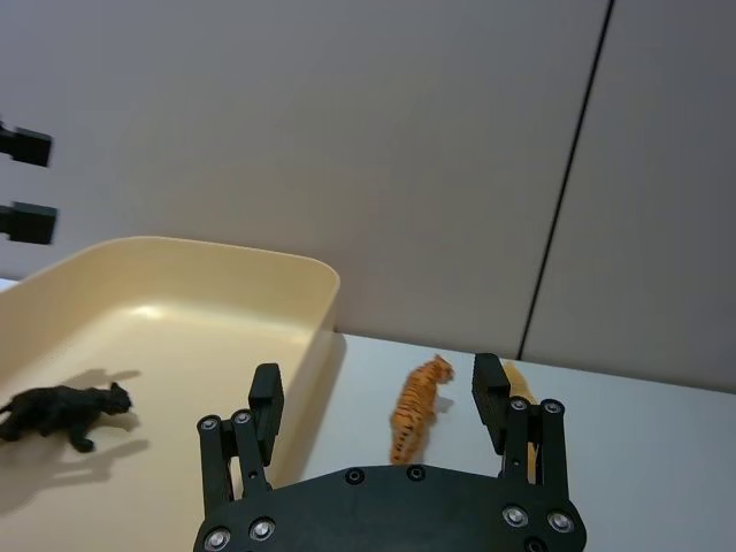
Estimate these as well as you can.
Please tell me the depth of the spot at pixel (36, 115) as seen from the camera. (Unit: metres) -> 0.426 m
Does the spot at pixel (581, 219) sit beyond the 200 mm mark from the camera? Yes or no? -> yes
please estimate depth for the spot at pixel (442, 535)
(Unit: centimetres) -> 10.0 cm
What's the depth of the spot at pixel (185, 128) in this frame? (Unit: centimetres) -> 41.6 cm
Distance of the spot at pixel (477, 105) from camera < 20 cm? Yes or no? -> no
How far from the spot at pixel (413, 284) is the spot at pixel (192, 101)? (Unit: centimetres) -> 26.8 cm
